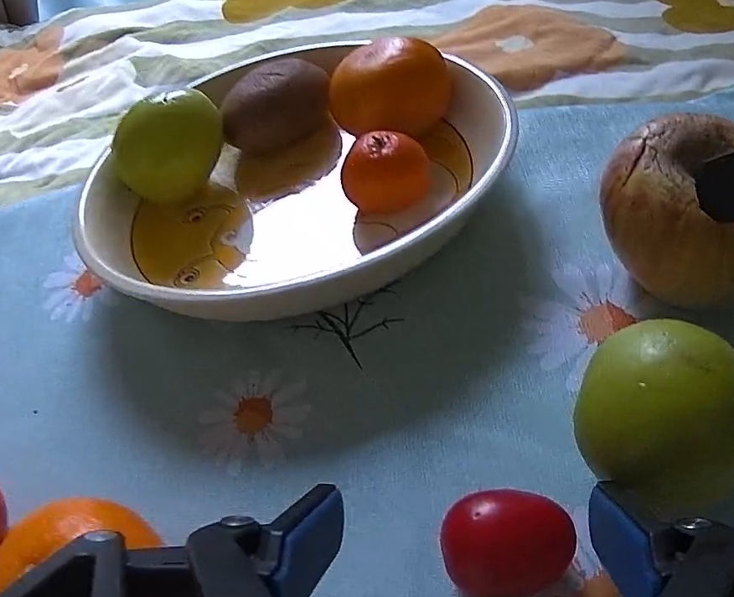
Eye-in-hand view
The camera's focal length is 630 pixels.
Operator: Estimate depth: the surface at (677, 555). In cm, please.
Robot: Estimated at 9 cm.
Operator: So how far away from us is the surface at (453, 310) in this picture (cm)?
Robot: Somewhere near 22 cm.
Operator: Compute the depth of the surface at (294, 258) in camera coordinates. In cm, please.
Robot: Around 25 cm.
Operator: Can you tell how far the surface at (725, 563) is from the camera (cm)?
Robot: The depth is 8 cm.
